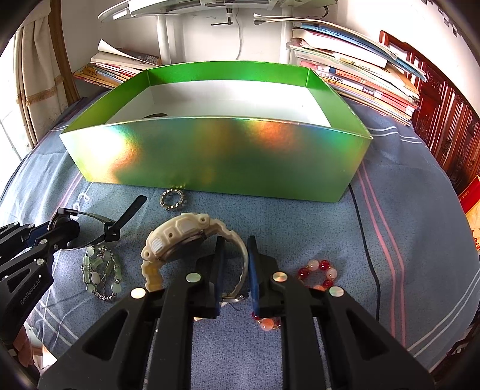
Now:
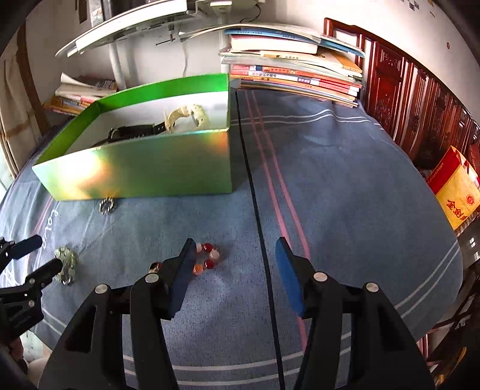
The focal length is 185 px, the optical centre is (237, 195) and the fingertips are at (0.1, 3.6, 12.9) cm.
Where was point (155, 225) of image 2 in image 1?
[253, 231]
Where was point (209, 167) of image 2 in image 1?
[326, 171]
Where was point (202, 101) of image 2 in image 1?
[282, 93]
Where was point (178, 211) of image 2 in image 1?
[280, 217]
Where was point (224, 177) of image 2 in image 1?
[339, 184]
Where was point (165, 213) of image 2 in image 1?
[265, 218]
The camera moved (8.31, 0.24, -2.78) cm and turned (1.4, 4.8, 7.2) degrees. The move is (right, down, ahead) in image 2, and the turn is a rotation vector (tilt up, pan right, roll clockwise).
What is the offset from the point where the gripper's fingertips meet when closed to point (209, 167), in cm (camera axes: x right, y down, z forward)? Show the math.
Same point in image 1: (326, 171)
Lens distortion: too large to triangulate
Depth by eye ≈ 15.7 cm
Right of the camera = (x - centre x) × depth / focal length = (209 - 237) × 15.7 / 185 = -2.4 cm
Down from the camera = (y - centre y) × depth / focal length = (167 - 195) × 15.7 / 185 = -2.4 cm
Offset = (right, down, depth) - fingertips = (-2.4, -2.4, 15.7) - (0.1, 3.6, 12.9) = (-2.5, -6.0, 2.8) cm
Between the fingers? no
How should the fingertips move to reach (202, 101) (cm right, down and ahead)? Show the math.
Same point in image 1: (282, 93)
Lens distortion: too large to triangulate
Depth by eye ≈ 29.3 cm
Right of the camera ≈ -6.1 cm
Down from the camera ≈ -16.5 cm
Offset = (right, down, depth) - fingertips = (-6.1, -16.5, 29.3) - (0.1, 3.6, 12.9) = (-6.2, -20.1, 16.4) cm
Between the fingers? no
